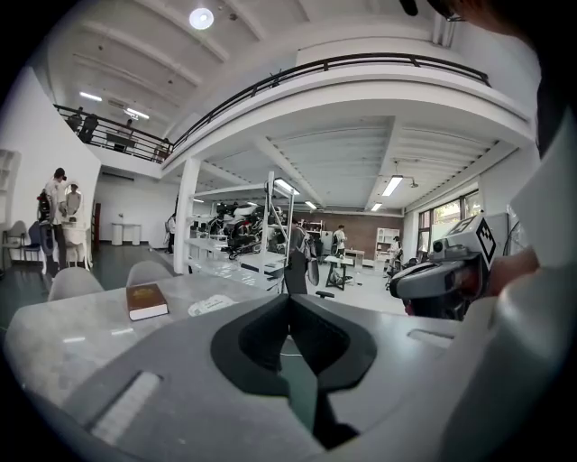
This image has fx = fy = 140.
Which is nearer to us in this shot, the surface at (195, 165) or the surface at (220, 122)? surface at (220, 122)
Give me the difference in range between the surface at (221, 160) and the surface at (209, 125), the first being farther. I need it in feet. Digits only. 3.8
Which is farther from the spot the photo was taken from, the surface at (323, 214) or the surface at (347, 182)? surface at (323, 214)
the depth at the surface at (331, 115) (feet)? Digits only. 3.9
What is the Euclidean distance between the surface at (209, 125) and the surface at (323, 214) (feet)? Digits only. 16.1
